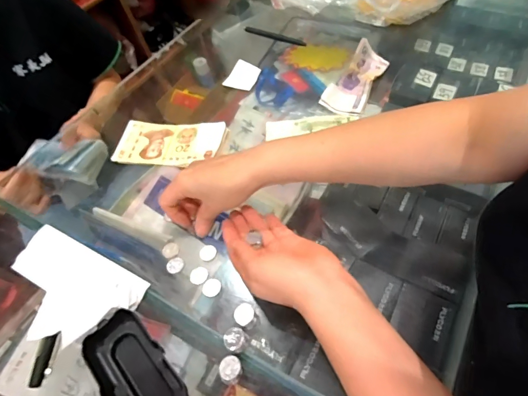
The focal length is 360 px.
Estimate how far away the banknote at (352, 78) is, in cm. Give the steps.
Opposite edges: (377, 54), (334, 113)
Real size parallel to the image plane: about 11.0 cm
Size in pixels = sqrt((377 - 334)^2 + (113 - 54)^2) = 73 px
Distance from the camera = focal length * real size / size in pixels = 360 * 11.0 / 73 = 54.2 cm
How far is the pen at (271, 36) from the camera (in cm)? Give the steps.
Opposite edges: (244, 29), (306, 44)
Real size parallel to the image plane: about 11.4 cm
Size in pixels = sqrt((306 - 244)^2 + (44 - 29)^2) = 64 px
Distance from the camera = focal length * real size / size in pixels = 360 * 11.4 / 64 = 64.1 cm
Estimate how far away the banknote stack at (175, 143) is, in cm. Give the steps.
Opposite edges: (118, 143), (221, 144)
Real size parallel to the image plane: about 14.3 cm
Size in pixels = sqrt((221 - 118)^2 + (144 - 143)^2) = 103 px
Distance from the camera = focal length * real size / size in pixels = 360 * 14.3 / 103 = 50.0 cm
